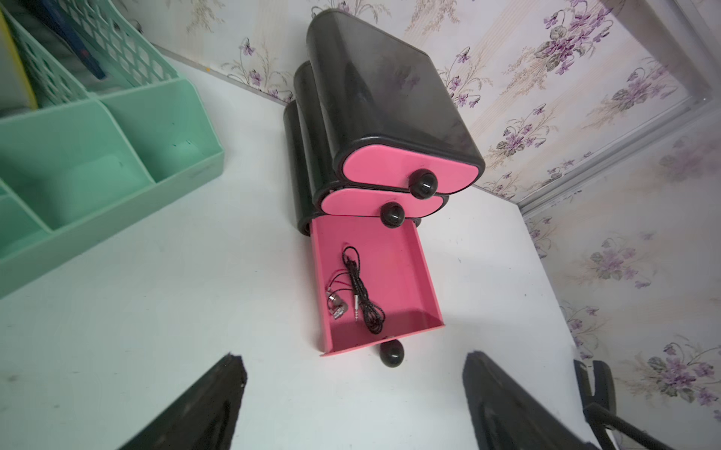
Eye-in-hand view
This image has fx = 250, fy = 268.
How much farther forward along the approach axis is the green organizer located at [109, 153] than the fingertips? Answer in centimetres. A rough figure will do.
The forward distance from the fingertips along the gripper's axis to the green organizer located at [109, 153] is 19 cm.
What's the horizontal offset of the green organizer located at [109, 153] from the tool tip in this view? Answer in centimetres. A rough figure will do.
Lining my fingers up with the green organizer located at [109, 153] takes a sideways move of 25 cm left.
